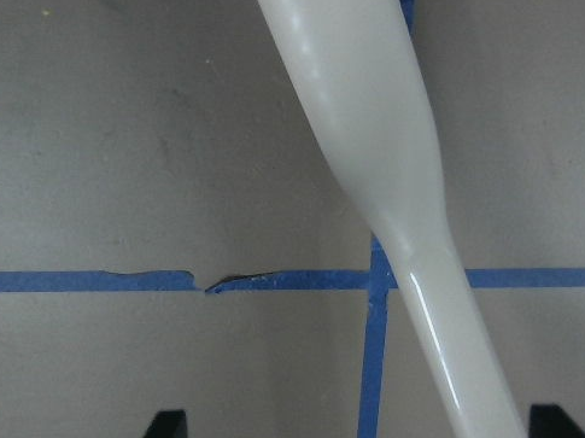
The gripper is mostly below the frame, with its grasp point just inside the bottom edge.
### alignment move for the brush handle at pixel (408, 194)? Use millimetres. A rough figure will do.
right: 18 millimeters, then up: 64 millimeters

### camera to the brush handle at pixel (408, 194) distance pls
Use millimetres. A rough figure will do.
180 millimeters

